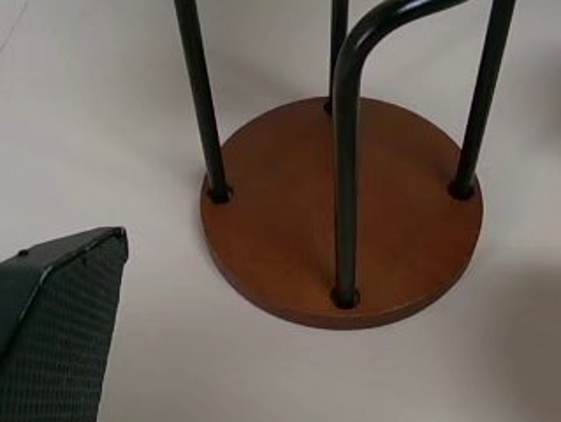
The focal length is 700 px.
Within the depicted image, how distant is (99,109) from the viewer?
30.1cm

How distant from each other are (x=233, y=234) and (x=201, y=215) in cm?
1.5

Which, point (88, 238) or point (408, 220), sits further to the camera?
point (408, 220)

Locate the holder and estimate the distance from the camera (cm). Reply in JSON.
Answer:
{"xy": [343, 204], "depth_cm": 18.7}

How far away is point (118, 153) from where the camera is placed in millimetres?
286

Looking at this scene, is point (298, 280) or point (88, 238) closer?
point (88, 238)

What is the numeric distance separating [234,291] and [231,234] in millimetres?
20

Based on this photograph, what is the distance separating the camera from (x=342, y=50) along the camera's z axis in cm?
14.8

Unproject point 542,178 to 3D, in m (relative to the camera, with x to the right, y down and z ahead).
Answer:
(0.102, -0.013, 0.268)

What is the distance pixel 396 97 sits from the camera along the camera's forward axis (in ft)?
0.976

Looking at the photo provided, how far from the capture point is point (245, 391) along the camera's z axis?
22.3 centimetres

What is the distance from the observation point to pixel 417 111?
0.961 feet

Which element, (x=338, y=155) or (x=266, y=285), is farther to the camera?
(x=266, y=285)

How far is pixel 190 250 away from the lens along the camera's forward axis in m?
0.255

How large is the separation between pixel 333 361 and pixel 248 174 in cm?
7.9

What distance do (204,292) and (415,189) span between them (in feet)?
0.280

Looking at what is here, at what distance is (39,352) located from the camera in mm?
73

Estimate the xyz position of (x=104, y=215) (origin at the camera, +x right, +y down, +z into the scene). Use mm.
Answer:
(-68, 2, 267)
